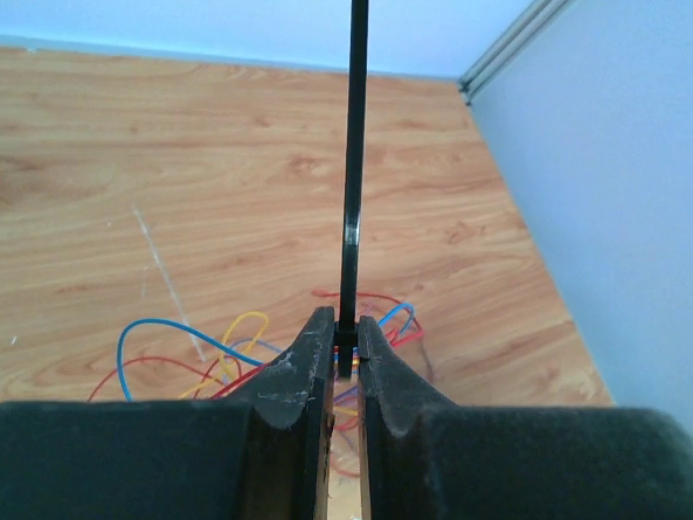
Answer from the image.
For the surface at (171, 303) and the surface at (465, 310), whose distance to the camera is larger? the surface at (465, 310)
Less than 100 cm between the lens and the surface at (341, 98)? yes
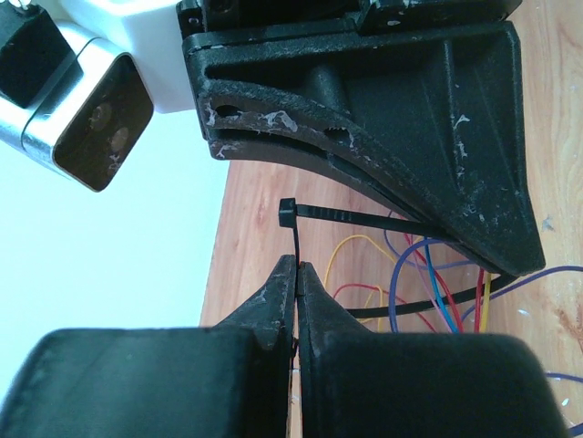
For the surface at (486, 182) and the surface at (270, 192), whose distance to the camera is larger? the surface at (270, 192)
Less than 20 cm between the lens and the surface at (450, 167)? yes
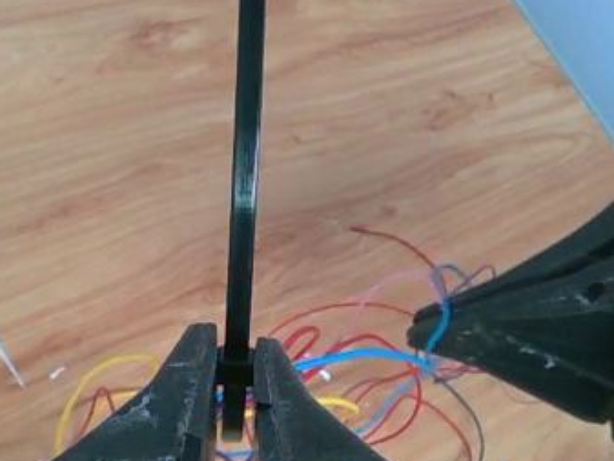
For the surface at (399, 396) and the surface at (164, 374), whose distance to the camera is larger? the surface at (399, 396)
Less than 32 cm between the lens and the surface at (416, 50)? no
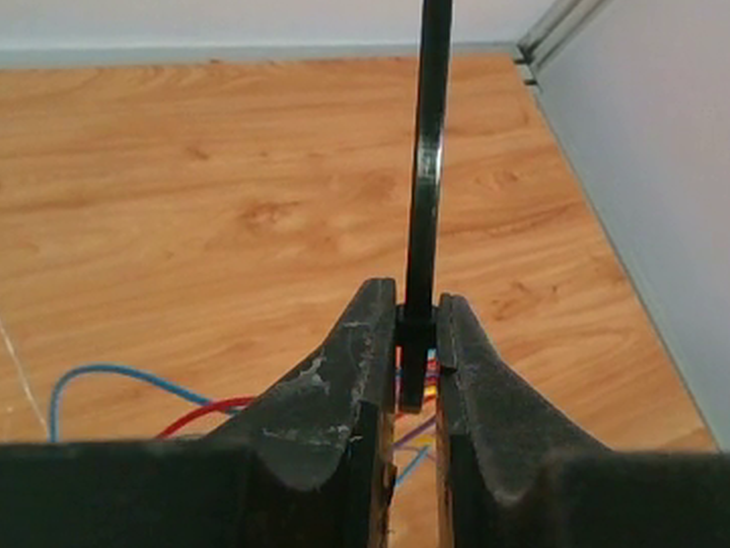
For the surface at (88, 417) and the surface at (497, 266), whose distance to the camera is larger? the surface at (497, 266)
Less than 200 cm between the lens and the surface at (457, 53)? yes
